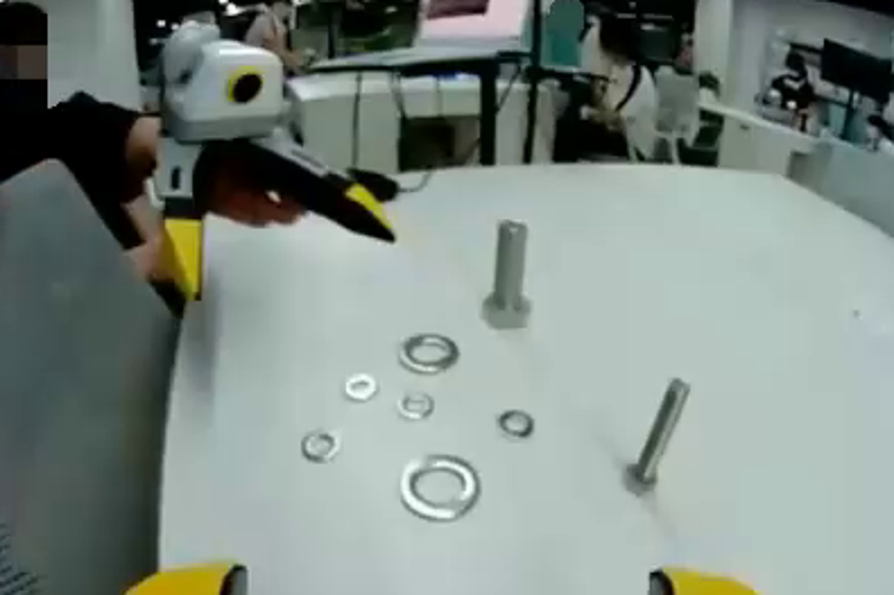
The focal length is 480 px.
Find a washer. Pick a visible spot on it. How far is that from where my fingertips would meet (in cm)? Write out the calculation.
Where the fingertips would meet: pixel (438, 586), depth ≈ 12.5 cm
Washer: pixel (437, 512), depth ≈ 20.1 cm
Ahead = object depth - fingertip depth = 20.1 - 12.5 = 7.6 cm
Right of the fingertips ≈ 0.2 cm
Down from the fingertips ≈ 0.1 cm
Total distance = √(ahead² + right² + down²) = √(7.6² + 0.2² + 0.1²) = 7.6 cm
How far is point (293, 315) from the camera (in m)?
0.33
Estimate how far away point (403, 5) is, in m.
3.61
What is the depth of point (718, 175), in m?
0.73
